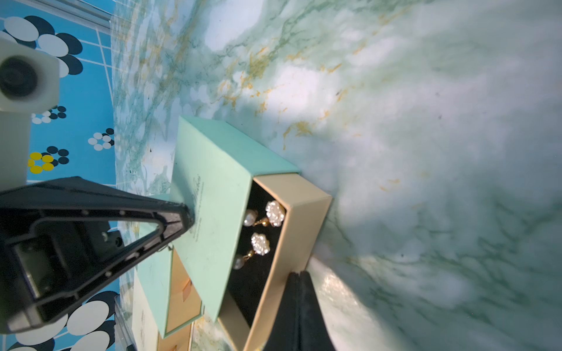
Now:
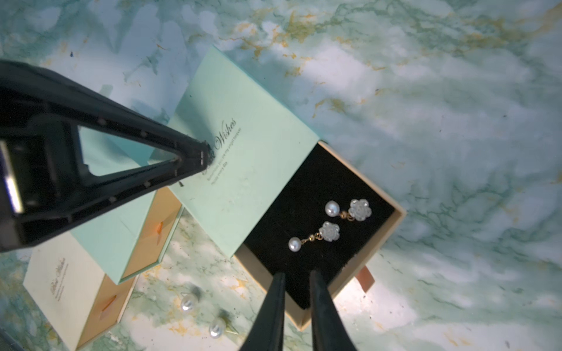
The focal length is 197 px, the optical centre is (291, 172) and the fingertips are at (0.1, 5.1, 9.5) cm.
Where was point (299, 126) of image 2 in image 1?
[236, 169]
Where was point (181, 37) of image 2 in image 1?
[191, 113]
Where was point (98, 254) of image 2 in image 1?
[153, 309]
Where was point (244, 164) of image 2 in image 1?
[210, 218]
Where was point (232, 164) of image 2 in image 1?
[204, 219]
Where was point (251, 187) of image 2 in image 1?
[217, 241]
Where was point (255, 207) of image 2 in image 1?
[221, 262]
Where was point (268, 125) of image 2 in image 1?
[217, 175]
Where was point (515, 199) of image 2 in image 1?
out of view
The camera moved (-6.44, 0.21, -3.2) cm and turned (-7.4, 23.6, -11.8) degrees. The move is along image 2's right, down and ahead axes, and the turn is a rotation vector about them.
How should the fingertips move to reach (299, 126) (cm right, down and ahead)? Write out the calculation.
Match in image 1: (236, 169)
Lens distortion: small
Corrected for the turn = (236, 169) rotated by (7.4, -23.6, 11.8) degrees = (134, 115)
Parallax in x = 134 - 299 = -165 px
Pixels from centre = 134 - 291 = -157 px
Depth = (focal length * move right - pixels from centre * move ahead) / parallax = (197 * (-6.44) - (-157) * (-3.2)) / (-165) = (-1268.68 - 502.4) / (-165) = -1771.08 / (-165) = 10.7 cm
Right of the camera: about 0.5 cm
Down from the camera: about -2.3 cm
From the fingertips = (right, down, depth) - fingertips = (0.5, -2.3, 10.7) - (0.1, 5.1, 9.5) = (0.4, -7.4, 1.2) cm
If I closed now, would that point be between the fingertips? no
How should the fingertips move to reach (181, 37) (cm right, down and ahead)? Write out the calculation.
Match in image 1: (191, 113)
Lens distortion: small
Corrected for the turn = (191, 113) rotated by (7.4, -23.6, 11.8) degrees = (66, 13)
Parallax in x = 66 - 181 = -115 px
Pixels from centre = 66 - 291 = -225 px
Depth = (focal length * move right - pixels from centre * move ahead) / parallax = (197 * (-6.44) - (-225) * (-3.2)) / (-115) = (-1268.68 - 720) / (-115) = -1988.68 / (-115) = 17.3 cm
Right of the camera: about -9.8 cm
Down from the camera: about -11.1 cm
From the fingertips = (right, down, depth) - fingertips = (-9.8, -11.1, 17.3) - (0.1, 5.1, 9.5) = (-9.9, -16.2, 7.8) cm
If I closed now, would that point be between the fingertips? no
